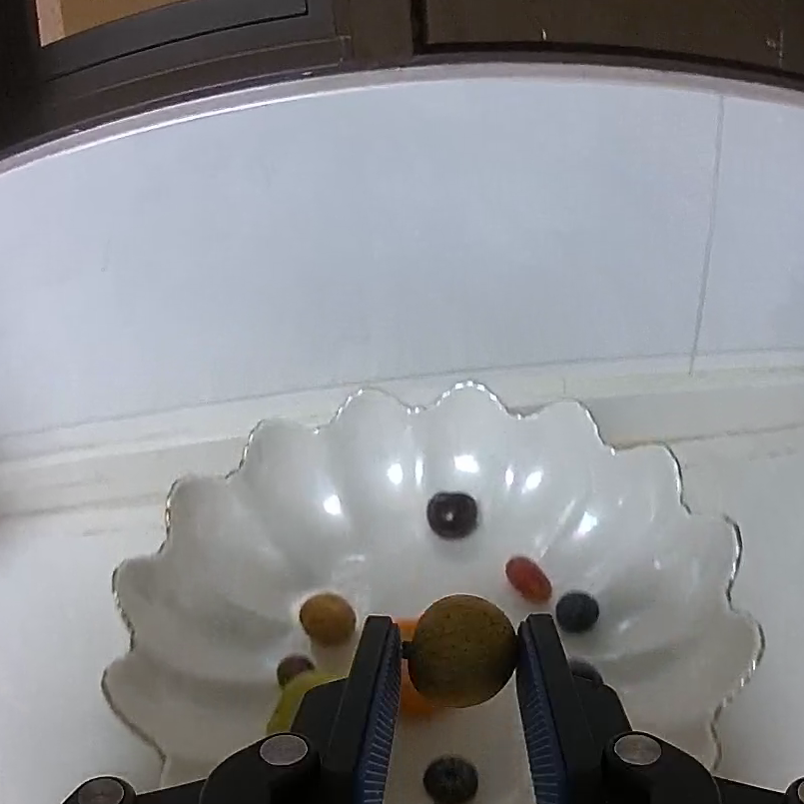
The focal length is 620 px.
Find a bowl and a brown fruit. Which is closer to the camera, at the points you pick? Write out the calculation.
Bowl: at (324, 507), depth ≈ 35.0 cm
Brown fruit: at (461, 652), depth ≈ 11.7 cm
Depths: 11.7 < 35.0
Closer: brown fruit
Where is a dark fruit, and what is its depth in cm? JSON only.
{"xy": [450, 778], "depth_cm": 22.5}
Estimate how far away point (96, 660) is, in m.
0.29
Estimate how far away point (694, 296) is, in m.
0.38
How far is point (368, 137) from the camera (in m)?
0.29
